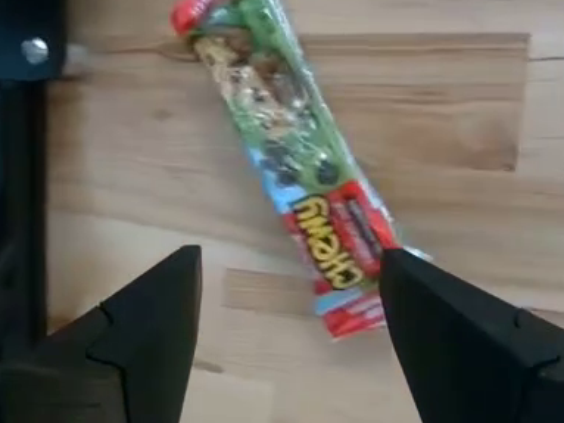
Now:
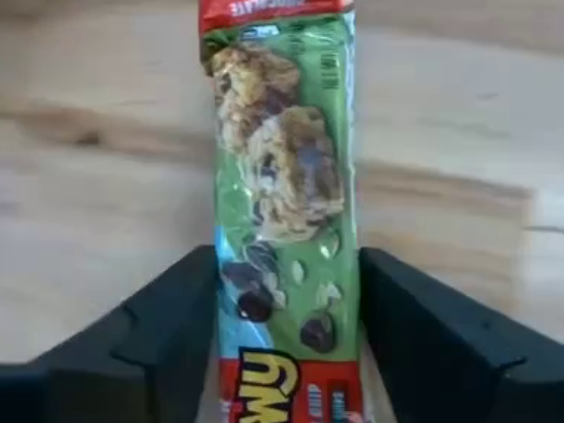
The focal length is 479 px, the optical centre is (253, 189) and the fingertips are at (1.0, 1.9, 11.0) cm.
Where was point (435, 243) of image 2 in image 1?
[461, 84]
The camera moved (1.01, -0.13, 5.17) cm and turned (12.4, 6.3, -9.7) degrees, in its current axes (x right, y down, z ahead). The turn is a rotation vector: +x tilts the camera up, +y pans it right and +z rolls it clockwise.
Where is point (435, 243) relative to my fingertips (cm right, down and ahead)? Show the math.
Same point in image 1: (461, 84)
Lens distortion: small
With the camera's turn undone = (461, 84) rotated by (-12.4, -6.3, 9.7) degrees = (404, 221)
Disparity in x = 404 - 435 = -31 px
Pixels from centre = 404 - 253 = 151 px
Depth = (focal length * move right - pixels from centre * move ahead) / disparity = (479 * 1.01 - 151 * 5.17) / (-31) = (483.79 - 780.67) / (-31) = -296.88 / (-31) = 9.6 cm
Right of the camera = (x - centre x) * depth / focal length = (435 - 253) * 9.6 / 479 = 3.6 cm
Down from the camera = (y - centre y) * depth / focal length = (243 - 189) * 9.6 / 479 = 1.1 cm
From the fingertips = (right, down, depth) - fingertips = (3.6, 1.1, 9.6) - (1.0, 1.9, 11.0) = (2.6, -0.8, -1.4) cm
Between the fingers? maybe
